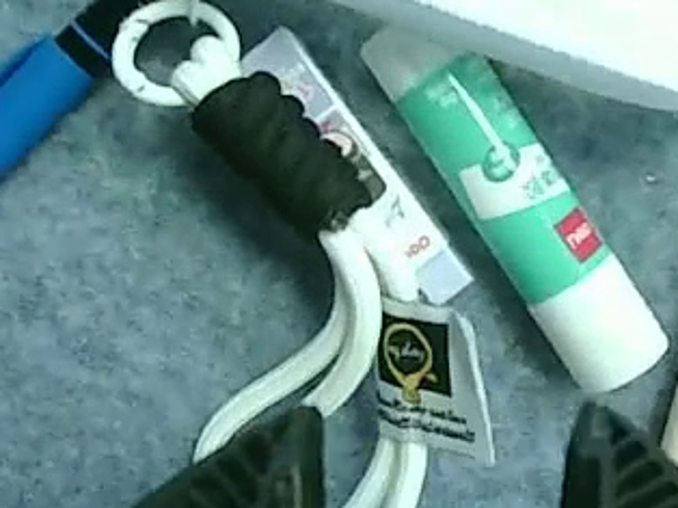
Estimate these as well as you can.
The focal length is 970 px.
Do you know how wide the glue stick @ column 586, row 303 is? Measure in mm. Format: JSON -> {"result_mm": 19}
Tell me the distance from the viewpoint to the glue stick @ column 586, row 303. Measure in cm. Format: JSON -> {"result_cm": 18.5}
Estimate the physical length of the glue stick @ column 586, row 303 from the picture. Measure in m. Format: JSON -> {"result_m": 0.078}
